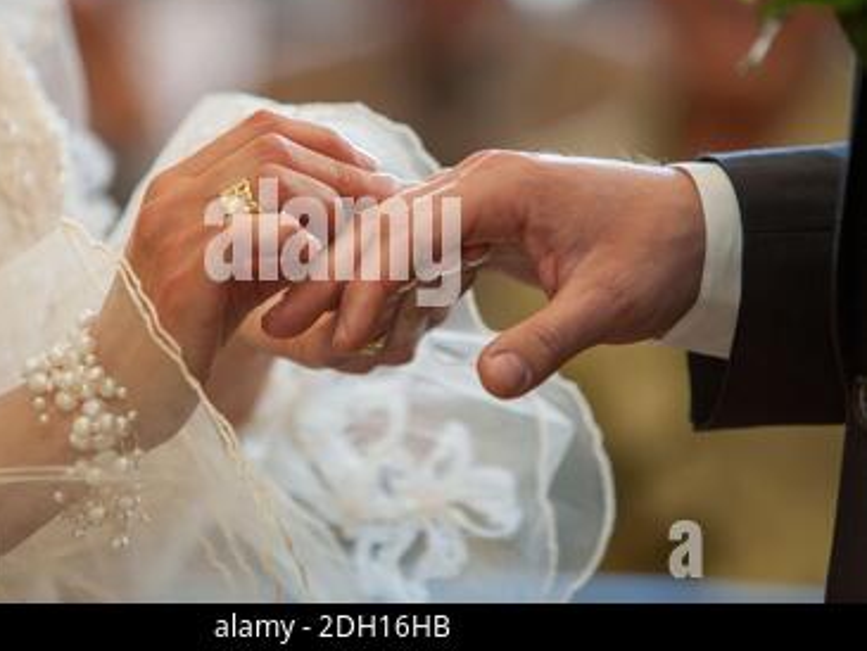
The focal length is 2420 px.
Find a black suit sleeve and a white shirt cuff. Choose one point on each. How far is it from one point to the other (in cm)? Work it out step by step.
Black suit sleeve: pixel (780, 295), depth ≈ 99.1 cm
White shirt cuff: pixel (716, 269), depth ≈ 97.9 cm
Gap across the image ≈ 3.0 cm
Depth gap = 99.1 - 97.9 = 1.2 cm
Distance = √(gap across the image² + depth gap²) = √(3.0² + 1.2²) = 3.2 cm
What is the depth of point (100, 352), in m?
0.955
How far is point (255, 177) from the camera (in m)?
0.961
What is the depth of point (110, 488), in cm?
96.4
